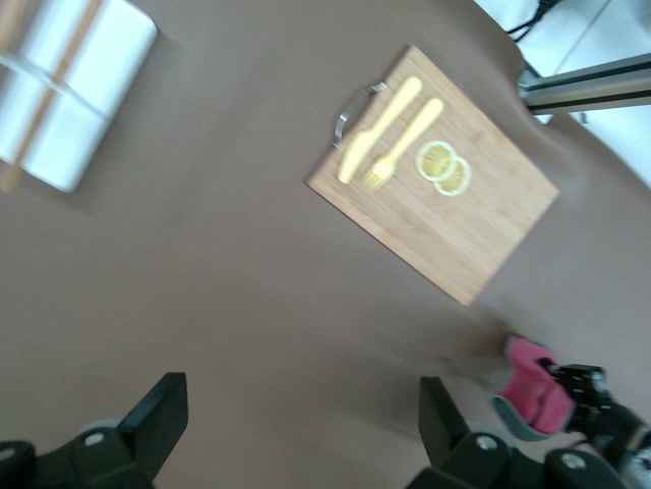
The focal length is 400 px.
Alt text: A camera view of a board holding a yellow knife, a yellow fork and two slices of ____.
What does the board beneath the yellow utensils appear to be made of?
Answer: The board appears to be made of light-coloured wood or bamboo.
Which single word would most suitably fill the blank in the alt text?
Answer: Lemon
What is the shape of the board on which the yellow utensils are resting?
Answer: Rectangular, with straight edges
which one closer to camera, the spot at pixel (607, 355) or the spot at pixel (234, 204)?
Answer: spot at pixel (234, 204)
